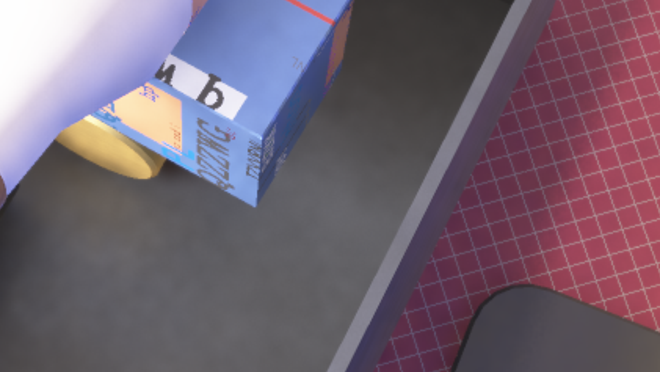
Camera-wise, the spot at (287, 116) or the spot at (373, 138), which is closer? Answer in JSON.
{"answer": "spot at (287, 116)"}
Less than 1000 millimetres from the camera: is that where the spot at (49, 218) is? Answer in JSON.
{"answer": true}
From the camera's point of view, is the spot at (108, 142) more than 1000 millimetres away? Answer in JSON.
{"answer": false}
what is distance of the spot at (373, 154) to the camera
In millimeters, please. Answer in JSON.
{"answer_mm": 778}
